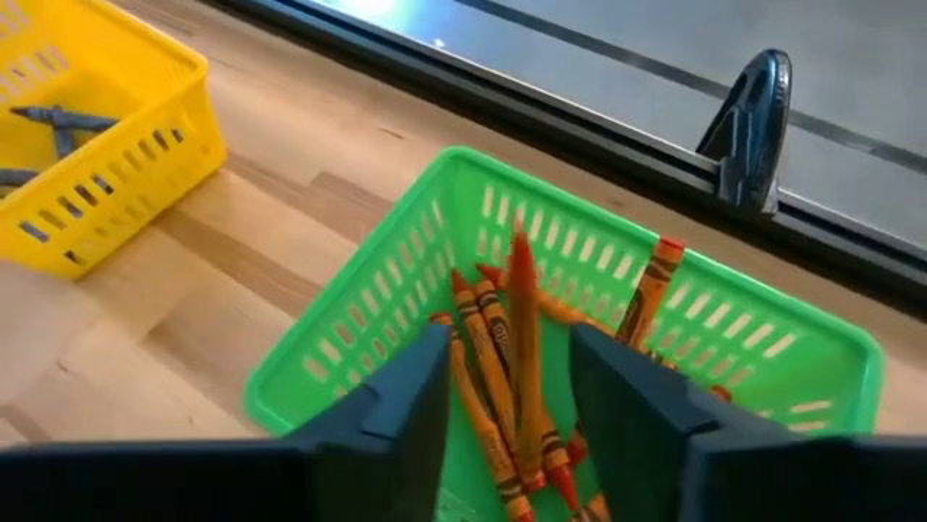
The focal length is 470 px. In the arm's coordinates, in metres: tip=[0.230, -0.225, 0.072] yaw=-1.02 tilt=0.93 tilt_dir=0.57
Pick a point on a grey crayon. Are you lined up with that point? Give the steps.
Grey crayon: at (68, 121)
Going straight down, the gripper lands at: (504, 422)
Error right in the image ≈ -0.221 m
Error up in the image ≈ 0.145 m
Image right, in the arm's axes = (cos(yaw), sin(yaw)) = (cos(-1.02), sin(-1.02)) = (0.523, -0.852)
Image up, in the arm's axes = (-sin(yaw), cos(yaw)) = (0.852, 0.523)
Move = error right × image right + error up × image up = -0.221 × (0.523, -0.852) + 0.145 × (0.852, 0.523) = (0.008, 0.264) m
Target = tip + move = (0.230, -0.225) + (0.008, 0.264) = (0.238, 0.039) m
Distance to move = √(0.008² + 0.264²) = 0.264 m
Lined up (within 0.02 m)? 0.264 ≥ 0.02, so no
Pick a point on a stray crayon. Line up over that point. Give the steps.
Stray crayon: at (513, 486)
Going straight down, the gripper lands at: (504, 422)
Error right in the image ≈ 0.002 m
Error up in the image ≈ -0.021 m
Image right, in the arm's axes = (cos(yaw), sin(yaw)) = (cos(-1.02), sin(-1.02)) = (0.523, -0.852)
Image up, in the arm's axes = (-sin(yaw), cos(yaw)) = (0.852, 0.523)
Move = error right × image right + error up × image up = 0.002 × (0.523, -0.852) + (-0.021) × (0.852, 0.523) = (-0.017, -0.013) m
Target = tip + move = (0.230, -0.225) + (-0.017, -0.013) = (0.213, -0.238) m
Distance to move = √((-0.017)² + (-0.013)²) = 0.021 m
Lined up to begin with (within 0.02 m)? 0.021 ≥ 0.02, so no
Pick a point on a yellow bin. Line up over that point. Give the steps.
Yellow bin: at (89, 60)
Going straight down, the gripper lands at: (504, 422)
Error right in the image ≈ -0.233 m
Error up in the image ≈ 0.195 m
Image right, in the arm's axes = (cos(yaw), sin(yaw)) = (cos(-1.02), sin(-1.02)) = (0.523, -0.852)
Image up, in the arm's axes = (-sin(yaw), cos(yaw)) = (0.852, 0.523)
Move = error right × image right + error up × image up = -0.233 × (0.523, -0.852) + 0.195 × (0.852, 0.523) = (0.044, 0.301) m
Target = tip + move = (0.230, -0.225) + (0.044, 0.301) = (0.274, 0.076) m
Distance to move = √(0.044² + 0.301²) = 0.304 m
Lined up to begin with (within 0.02 m)? 0.304 ≥ 0.02, so no
